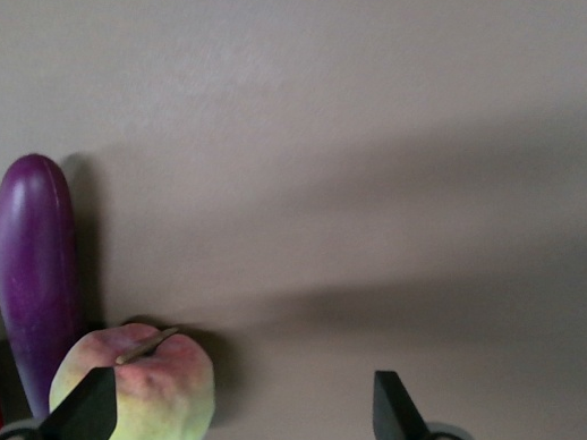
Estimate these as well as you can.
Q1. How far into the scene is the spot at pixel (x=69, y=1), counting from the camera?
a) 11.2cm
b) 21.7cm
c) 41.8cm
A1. b) 21.7cm

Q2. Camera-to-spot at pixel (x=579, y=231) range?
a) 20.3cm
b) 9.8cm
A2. a) 20.3cm

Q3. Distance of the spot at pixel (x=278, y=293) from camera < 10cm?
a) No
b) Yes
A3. a) No

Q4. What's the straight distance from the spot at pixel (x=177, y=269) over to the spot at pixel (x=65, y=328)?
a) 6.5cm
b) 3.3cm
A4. a) 6.5cm

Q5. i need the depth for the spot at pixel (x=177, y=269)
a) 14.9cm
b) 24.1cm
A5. b) 24.1cm

